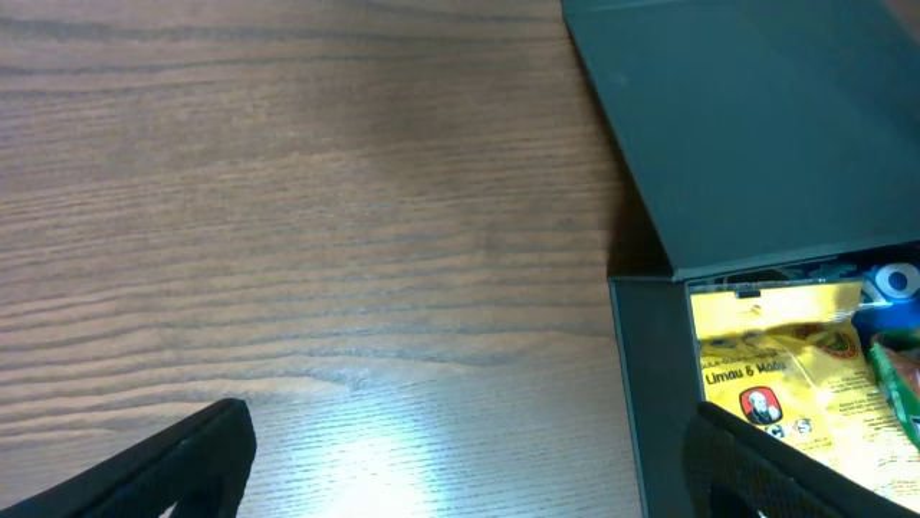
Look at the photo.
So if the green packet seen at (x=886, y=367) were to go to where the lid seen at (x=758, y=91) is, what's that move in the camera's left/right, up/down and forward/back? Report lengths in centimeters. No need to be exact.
left by 4, up by 14 and forward by 4
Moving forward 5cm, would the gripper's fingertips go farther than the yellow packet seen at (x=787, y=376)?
No.
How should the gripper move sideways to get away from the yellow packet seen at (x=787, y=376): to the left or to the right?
left
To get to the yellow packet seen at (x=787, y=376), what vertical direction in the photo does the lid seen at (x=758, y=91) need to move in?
down
